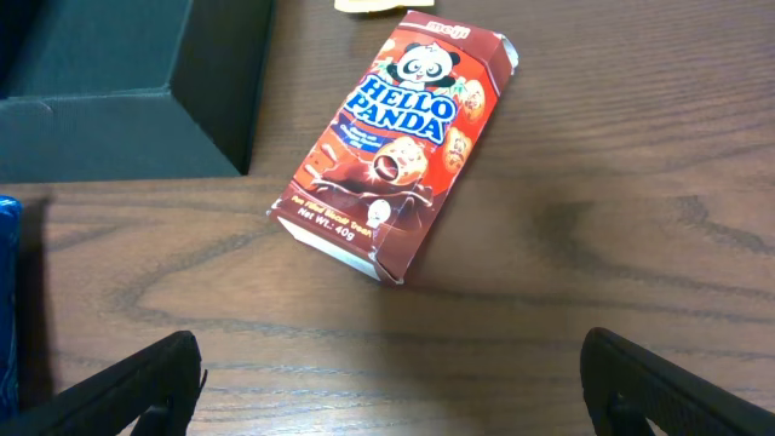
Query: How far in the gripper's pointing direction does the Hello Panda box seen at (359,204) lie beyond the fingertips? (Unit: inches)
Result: 3.6 inches
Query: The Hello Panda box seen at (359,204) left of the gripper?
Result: yes
